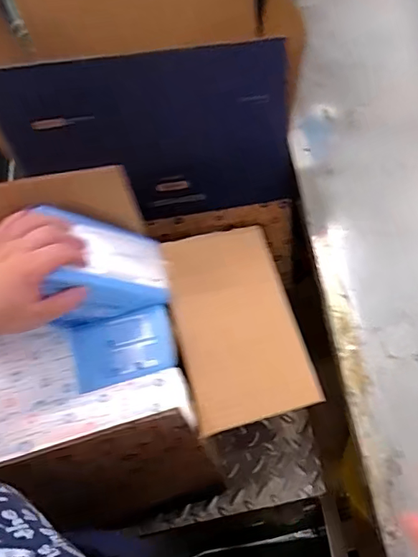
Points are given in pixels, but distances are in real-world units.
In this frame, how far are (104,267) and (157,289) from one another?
0.224 feet

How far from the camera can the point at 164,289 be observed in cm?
58.9

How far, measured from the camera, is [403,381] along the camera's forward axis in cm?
50.0

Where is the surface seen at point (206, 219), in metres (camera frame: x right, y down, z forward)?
(0.003, -0.086, 0.746)

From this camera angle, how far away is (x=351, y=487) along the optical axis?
0.97 metres

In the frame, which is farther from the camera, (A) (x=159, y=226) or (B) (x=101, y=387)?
(A) (x=159, y=226)

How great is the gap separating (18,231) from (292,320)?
30.0 centimetres

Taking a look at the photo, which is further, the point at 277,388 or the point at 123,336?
the point at 123,336

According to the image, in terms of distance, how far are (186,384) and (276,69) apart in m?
0.38

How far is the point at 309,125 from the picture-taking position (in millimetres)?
719

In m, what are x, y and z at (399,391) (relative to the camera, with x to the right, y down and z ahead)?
(0.210, 0.126, 0.494)

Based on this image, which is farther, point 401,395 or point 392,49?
point 392,49

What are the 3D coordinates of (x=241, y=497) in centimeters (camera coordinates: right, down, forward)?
(5.5, 35.3, 75.0)

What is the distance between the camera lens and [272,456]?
77.2 cm

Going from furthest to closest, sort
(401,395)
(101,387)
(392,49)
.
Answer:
1. (392,49)
2. (101,387)
3. (401,395)

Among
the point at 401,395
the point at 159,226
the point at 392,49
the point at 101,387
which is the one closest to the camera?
the point at 401,395

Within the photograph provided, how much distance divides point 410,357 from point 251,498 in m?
0.39

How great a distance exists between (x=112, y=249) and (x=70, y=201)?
0.217 ft

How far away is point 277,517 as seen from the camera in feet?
3.43

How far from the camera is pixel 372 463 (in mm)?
457

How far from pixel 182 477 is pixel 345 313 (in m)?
0.28

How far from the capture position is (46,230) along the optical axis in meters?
0.51

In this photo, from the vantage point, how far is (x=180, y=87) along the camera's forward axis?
1.966 ft
